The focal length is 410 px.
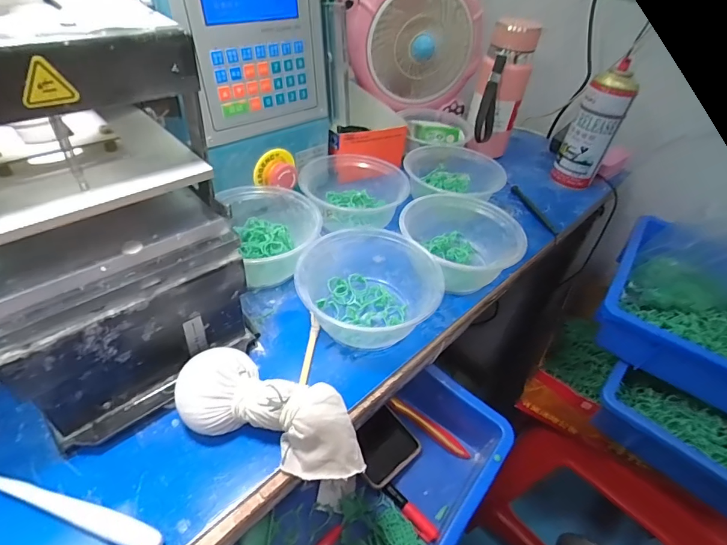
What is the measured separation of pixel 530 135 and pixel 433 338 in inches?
22.64

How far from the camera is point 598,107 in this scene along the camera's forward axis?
1.872ft

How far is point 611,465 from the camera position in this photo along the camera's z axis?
620 millimetres

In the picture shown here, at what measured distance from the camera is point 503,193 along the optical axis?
0.62m

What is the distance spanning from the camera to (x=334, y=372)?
0.37m

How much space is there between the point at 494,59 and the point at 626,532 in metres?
0.98

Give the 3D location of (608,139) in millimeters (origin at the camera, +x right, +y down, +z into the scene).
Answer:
(354, -192, 586)

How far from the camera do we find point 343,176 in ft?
1.90

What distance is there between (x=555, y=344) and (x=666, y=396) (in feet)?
0.69

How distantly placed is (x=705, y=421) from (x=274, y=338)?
0.53 metres

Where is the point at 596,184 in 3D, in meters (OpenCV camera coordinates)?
(0.377, -0.143, 0.660)

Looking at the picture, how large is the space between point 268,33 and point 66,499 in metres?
0.43

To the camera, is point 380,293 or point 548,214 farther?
point 548,214

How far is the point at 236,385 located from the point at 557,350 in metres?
0.63

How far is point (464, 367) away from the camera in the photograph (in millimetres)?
1329

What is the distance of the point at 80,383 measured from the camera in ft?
0.90

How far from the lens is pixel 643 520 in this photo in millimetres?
613

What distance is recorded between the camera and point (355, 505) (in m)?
0.41

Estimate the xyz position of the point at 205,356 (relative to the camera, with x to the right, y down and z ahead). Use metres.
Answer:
(-0.124, 0.066, 0.319)

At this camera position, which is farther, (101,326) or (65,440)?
(65,440)

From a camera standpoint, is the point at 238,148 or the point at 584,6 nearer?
the point at 238,148

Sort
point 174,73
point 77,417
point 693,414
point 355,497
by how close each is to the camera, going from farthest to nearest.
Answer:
1. point 693,414
2. point 355,497
3. point 77,417
4. point 174,73

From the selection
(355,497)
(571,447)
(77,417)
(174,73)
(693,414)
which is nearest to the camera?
(174,73)
